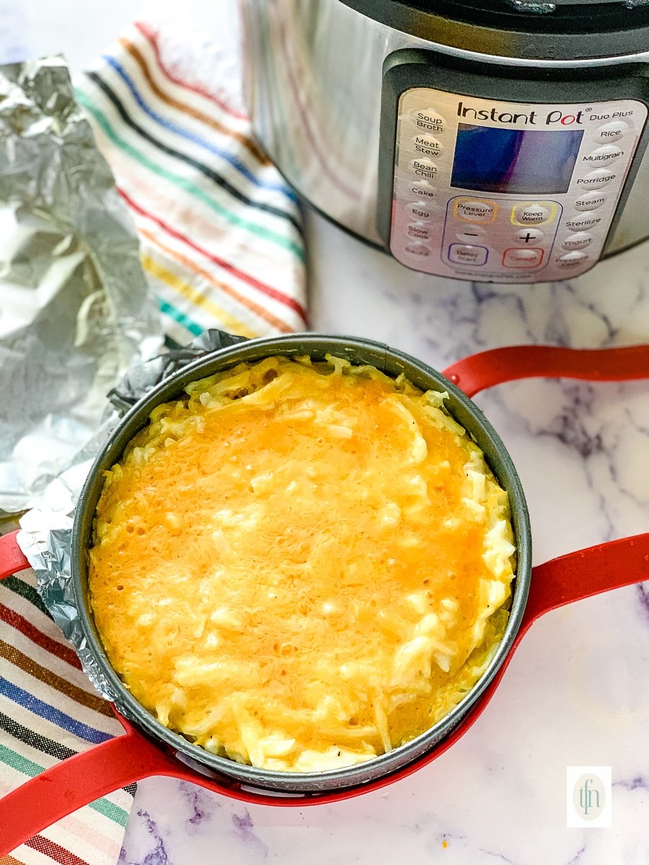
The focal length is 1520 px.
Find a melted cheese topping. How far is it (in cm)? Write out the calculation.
Location: (301, 565)
Endpoints: (94, 610), (509, 520)
Span in pixels = sqrt((509 - 94)^2 + (610 - 520)^2) = 425 px
Real span: about 19.1 cm
Distance = focal length * real span / span in pixels = 1520 * 19.1 / 425 = 68.3 cm
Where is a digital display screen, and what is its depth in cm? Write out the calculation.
Location: (515, 159)
Endpoints: (454, 159), (575, 159)
Span in pixels = 575 - 454 = 121 px
Real span: about 5.4 cm
Distance = focal length * real span / span in pixels = 1520 * 5.4 / 121 = 67.8 cm
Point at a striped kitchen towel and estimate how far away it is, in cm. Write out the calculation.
Location: (197, 194)
Endpoints: (117, 42), (270, 332)
Span in pixels = sqrt((270 - 117)^2 + (332 - 42)^2) = 328 px
Real span: about 18.2 cm
Distance = focal length * real span / span in pixels = 1520 * 18.2 / 328 = 84.3 cm
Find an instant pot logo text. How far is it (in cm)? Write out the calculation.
Location: (521, 117)
Endpoints: (458, 112), (581, 120)
Span in pixels = sqrt((581 - 458)^2 + (120 - 112)^2) = 123 px
Real span: about 5.3 cm
Distance = focal length * real span / span in pixels = 1520 * 5.3 / 123 = 65.5 cm
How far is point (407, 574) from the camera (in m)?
0.677
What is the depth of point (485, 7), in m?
0.607
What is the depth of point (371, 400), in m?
0.717
